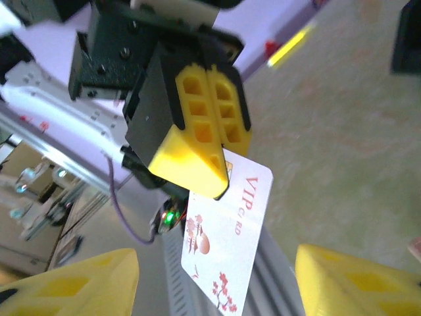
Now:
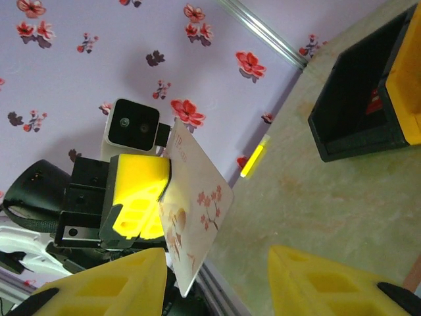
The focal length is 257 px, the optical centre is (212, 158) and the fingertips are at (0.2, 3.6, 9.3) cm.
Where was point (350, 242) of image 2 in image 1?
[387, 169]
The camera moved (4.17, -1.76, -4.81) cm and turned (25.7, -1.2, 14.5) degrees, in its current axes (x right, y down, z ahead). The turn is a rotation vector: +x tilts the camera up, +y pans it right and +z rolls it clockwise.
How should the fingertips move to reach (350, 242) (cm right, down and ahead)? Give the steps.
In image 1: (387, 169)
Lens distortion: small
Corrected for the turn = (387, 169) rotated by (-25.7, 1.2, -14.5) degrees = (423, 242)
Parallax in x = 423 - 350 = 73 px
Pixels from centre = 423 - 212 = 211 px
Depth = (focal length * move right - pixels from centre * move ahead) / parallax = (257 * 4.17 - 211 * (-4.81)) / 73 = (1071.69 - (-1014.91)) / 73 = 2086.6 / 73 = 28.6 cm
Right of the camera: about 15.6 cm
Down from the camera: about 9.4 cm
From the fingertips = (right, down, depth) - fingertips = (15.6, 9.4, 28.6) - (0.2, 3.6, 9.3) = (15.4, 5.8, 19.3) cm
Between the fingers? no
